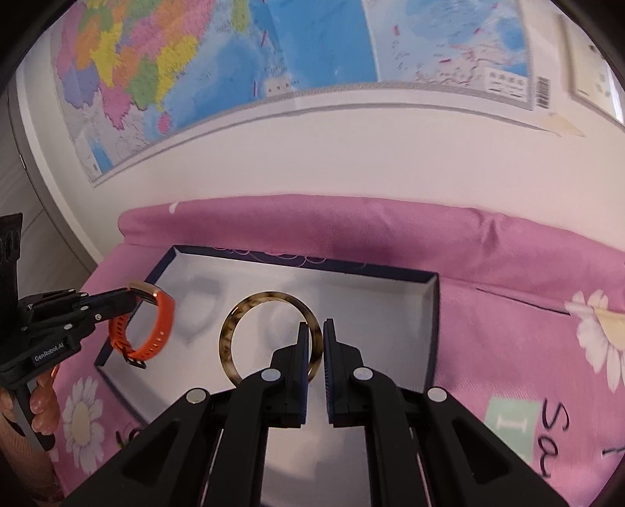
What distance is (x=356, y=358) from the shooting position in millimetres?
87

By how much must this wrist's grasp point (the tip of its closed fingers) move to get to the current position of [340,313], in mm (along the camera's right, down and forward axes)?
(20, -2, 60)

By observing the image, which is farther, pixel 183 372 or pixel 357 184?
pixel 357 184

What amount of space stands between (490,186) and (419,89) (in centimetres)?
10.7

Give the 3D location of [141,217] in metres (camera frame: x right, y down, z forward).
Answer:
(-0.355, -0.109, 0.393)

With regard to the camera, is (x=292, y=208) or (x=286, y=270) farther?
(x=292, y=208)

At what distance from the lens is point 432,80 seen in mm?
125

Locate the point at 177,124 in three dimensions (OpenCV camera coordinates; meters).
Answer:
(-0.178, -0.190, 0.234)

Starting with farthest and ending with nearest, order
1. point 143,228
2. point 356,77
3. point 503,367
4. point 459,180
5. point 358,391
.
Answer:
point 143,228, point 459,180, point 356,77, point 503,367, point 358,391

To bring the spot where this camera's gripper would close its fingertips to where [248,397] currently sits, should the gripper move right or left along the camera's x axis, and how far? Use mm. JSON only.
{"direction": "left", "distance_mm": 21}

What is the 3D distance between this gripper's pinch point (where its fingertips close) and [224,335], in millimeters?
54

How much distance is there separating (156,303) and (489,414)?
0.248 metres

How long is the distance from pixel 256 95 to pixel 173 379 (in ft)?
0.921

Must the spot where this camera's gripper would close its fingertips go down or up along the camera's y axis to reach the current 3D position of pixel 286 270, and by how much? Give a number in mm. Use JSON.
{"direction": "up", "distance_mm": 37}

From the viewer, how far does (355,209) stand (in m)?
0.229

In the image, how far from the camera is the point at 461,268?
20.9 cm

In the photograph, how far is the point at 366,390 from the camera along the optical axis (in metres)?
0.067

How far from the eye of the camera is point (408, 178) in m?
0.200

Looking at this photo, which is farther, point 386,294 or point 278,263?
point 278,263

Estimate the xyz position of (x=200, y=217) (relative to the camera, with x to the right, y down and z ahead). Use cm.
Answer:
(-16.8, -7.7, 32.0)

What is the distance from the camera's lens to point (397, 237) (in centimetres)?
22.1

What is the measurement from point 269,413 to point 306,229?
215 millimetres

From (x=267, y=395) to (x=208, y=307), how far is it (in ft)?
0.589

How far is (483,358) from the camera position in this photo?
0.134 metres

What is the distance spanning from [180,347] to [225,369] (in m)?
0.107

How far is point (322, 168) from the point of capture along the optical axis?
227mm

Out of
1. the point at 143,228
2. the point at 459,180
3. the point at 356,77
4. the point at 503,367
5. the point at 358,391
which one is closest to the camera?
the point at 358,391
